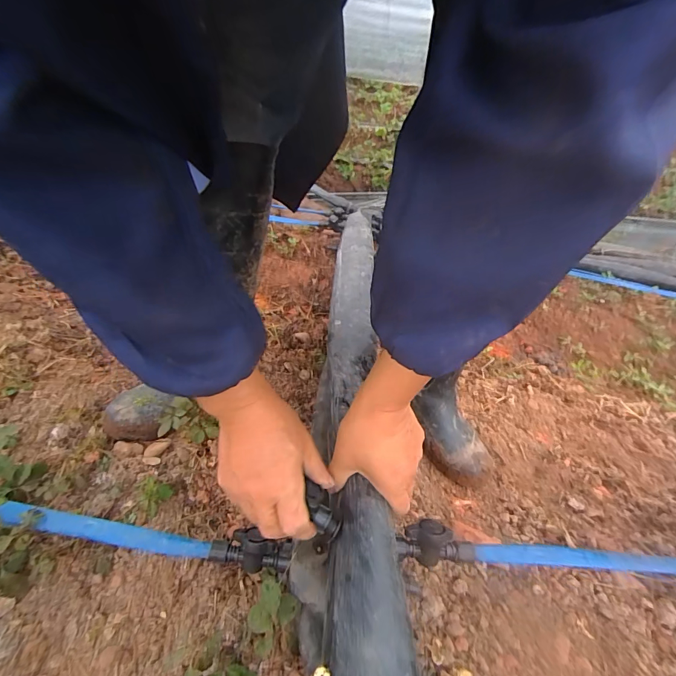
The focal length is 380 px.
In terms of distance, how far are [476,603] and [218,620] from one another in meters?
0.283

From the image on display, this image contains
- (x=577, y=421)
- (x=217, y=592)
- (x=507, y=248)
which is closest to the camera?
(x=507, y=248)

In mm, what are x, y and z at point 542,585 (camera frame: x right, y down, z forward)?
(234, 287, 428)

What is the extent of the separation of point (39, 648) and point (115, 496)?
15.5 centimetres

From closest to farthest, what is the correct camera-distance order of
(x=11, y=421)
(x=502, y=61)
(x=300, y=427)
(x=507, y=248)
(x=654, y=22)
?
(x=654, y=22), (x=502, y=61), (x=507, y=248), (x=300, y=427), (x=11, y=421)

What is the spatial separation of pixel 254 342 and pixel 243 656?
1.026 feet

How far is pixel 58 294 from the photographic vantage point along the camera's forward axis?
3.352 feet

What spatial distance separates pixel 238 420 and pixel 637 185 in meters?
0.305

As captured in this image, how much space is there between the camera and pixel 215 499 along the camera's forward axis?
509 millimetres

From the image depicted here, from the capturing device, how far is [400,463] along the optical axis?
0.356 m

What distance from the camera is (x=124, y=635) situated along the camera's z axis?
35.6 centimetres

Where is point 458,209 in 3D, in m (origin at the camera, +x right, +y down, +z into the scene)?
(0.072, -0.076, 0.235)

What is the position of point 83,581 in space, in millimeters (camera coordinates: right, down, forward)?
(-289, 276, 397)

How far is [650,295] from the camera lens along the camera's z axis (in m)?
1.458

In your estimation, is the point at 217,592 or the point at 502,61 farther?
the point at 217,592

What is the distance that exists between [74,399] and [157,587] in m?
0.375

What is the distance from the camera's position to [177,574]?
403mm

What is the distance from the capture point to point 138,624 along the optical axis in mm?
364

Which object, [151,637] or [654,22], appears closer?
[654,22]

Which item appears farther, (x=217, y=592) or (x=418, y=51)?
(x=418, y=51)

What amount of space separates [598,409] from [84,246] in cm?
95.3

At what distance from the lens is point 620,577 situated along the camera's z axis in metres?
0.443

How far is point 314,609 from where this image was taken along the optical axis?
0.351 m
